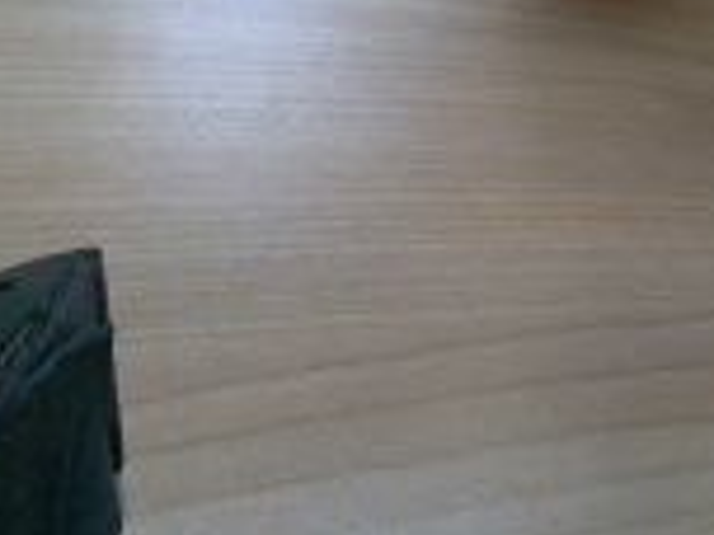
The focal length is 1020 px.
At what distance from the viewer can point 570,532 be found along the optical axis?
5.10 inches

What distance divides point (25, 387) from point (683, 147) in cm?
14.8

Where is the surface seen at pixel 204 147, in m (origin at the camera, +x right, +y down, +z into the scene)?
(-0.024, -0.019, 0.162)

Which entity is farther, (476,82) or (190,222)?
(476,82)

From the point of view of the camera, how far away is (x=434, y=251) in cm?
15.8

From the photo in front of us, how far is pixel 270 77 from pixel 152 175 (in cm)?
3.3

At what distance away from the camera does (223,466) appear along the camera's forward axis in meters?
0.125

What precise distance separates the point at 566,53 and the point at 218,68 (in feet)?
0.236

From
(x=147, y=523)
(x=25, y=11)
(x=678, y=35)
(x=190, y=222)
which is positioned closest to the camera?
(x=147, y=523)

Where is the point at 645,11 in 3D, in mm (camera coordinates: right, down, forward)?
(65, -57, 224)

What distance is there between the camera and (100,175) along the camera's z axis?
6.01 inches

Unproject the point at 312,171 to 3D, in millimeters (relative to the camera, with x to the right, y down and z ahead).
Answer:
(-7, -15, 164)

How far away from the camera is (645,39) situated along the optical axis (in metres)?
0.216

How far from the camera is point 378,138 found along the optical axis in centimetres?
17.3

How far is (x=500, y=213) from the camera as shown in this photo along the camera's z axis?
16.7 cm

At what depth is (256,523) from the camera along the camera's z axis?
12.1 centimetres

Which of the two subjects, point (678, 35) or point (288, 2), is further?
point (678, 35)

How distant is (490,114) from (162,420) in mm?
88

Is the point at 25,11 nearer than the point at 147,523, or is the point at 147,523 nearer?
the point at 147,523

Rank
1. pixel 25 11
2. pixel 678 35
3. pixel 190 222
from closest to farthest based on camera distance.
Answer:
pixel 190 222
pixel 25 11
pixel 678 35

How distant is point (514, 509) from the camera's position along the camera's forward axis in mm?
130

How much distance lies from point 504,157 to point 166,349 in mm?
73

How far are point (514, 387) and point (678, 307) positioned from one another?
1.45 inches
